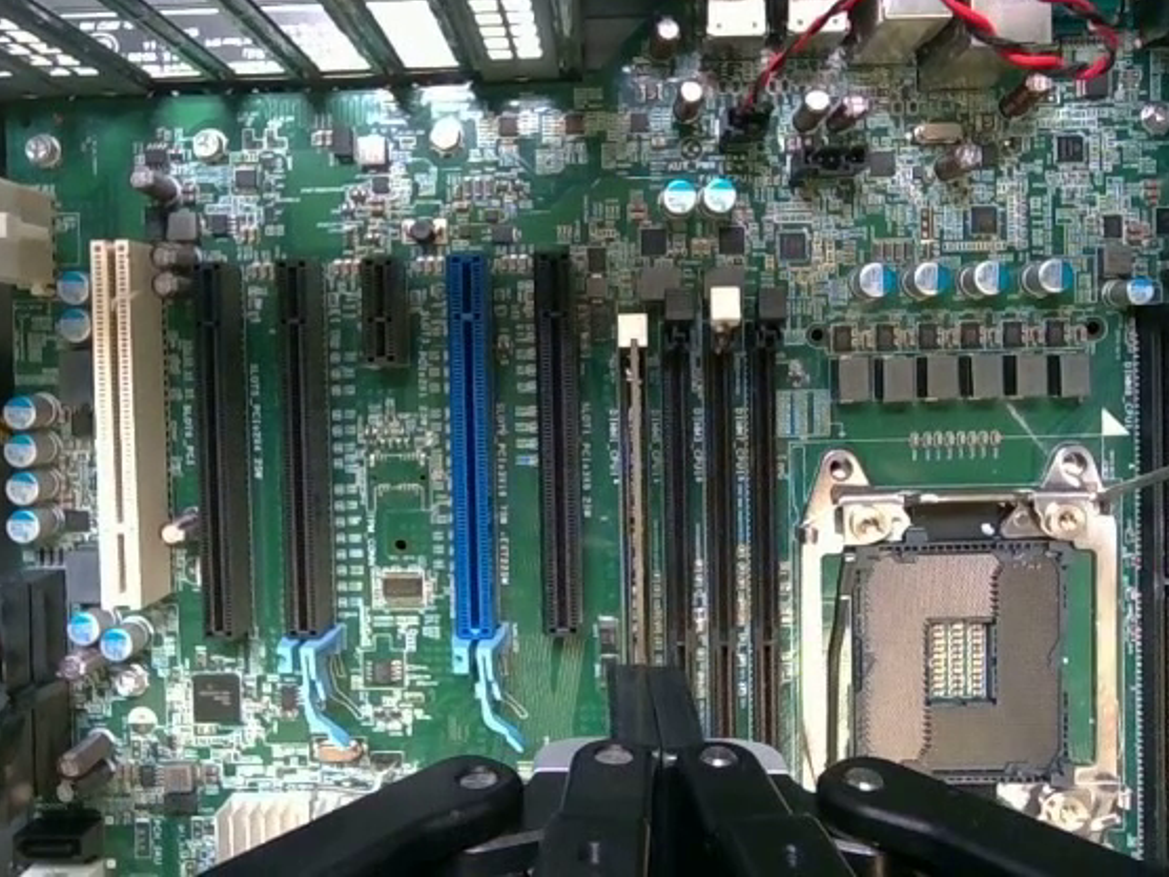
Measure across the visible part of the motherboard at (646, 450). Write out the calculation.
Physical size: about 27.0 cm
Opposite edges: (20, 466), (1140, 439)
Size in the image = sqrt((1140 - 20)^2 + (466 - 439)^2) = 1120 px
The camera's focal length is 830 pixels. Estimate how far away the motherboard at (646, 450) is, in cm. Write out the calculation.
Depth = focal length * physical size / size in the image = 830 * 27.0 / 1120 = 20.0 cm
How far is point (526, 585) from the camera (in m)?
0.204
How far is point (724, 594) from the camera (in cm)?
19.8
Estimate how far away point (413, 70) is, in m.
0.196
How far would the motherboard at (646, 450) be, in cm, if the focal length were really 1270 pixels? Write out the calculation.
Depth = focal length * physical size / size in the image = 1270 * 27.0 / 1120 = 30.6 cm
